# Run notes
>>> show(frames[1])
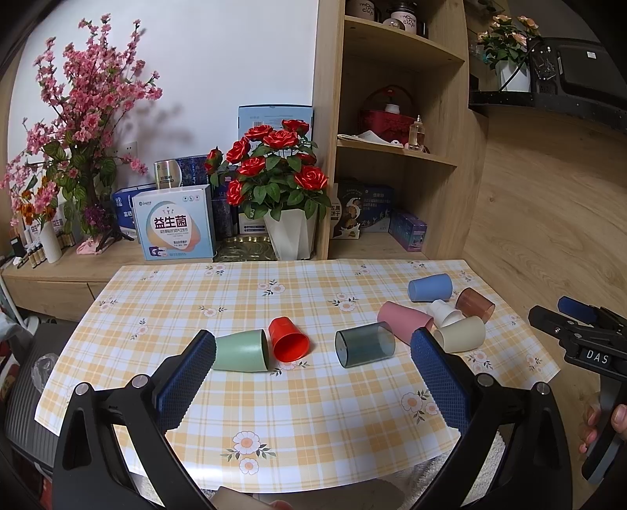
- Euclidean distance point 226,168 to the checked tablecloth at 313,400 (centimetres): 70.8
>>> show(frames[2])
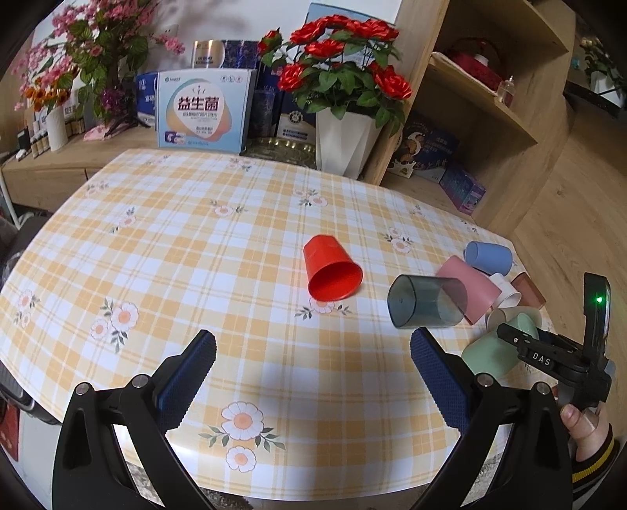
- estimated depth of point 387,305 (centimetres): 31.6
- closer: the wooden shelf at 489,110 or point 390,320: point 390,320
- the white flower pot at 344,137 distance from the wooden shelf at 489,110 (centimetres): 51.2
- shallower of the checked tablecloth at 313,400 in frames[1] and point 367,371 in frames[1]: checked tablecloth at 313,400 in frames[1]
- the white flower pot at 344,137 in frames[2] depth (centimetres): 49.5
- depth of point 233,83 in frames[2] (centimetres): 45.5
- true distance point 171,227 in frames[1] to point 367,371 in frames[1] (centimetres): 70.8
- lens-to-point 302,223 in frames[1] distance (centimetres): 67.7
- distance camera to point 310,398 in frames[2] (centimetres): 21.0
